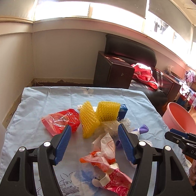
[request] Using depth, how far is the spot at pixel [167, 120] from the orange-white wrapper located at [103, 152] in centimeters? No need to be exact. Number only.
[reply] 31
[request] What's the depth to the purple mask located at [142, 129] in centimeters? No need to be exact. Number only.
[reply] 21
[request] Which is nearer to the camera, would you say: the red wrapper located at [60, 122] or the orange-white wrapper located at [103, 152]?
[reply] orange-white wrapper
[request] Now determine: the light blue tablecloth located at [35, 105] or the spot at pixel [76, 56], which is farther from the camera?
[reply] spot at pixel [76, 56]
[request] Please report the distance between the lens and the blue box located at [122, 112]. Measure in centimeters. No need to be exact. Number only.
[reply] 24
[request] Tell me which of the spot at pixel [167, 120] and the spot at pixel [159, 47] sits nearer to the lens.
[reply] spot at pixel [167, 120]
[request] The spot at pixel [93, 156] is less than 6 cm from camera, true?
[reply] no
